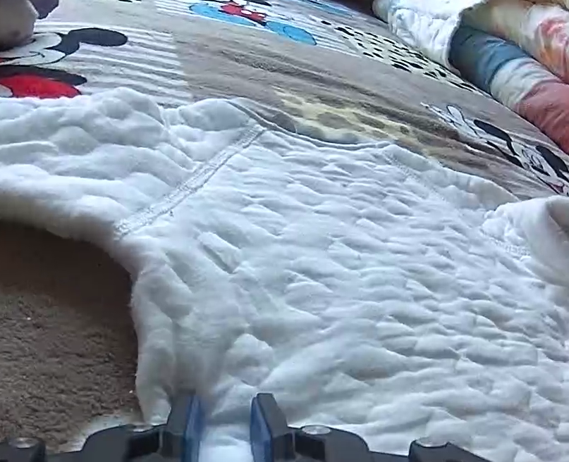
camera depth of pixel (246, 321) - 17.7 cm
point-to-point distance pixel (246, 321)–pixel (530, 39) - 92.4 cm
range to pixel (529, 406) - 19.3 cm
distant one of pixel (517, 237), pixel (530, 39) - Pixel (530, 39)
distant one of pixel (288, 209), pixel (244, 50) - Pixel (244, 50)
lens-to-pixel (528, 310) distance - 25.6 cm
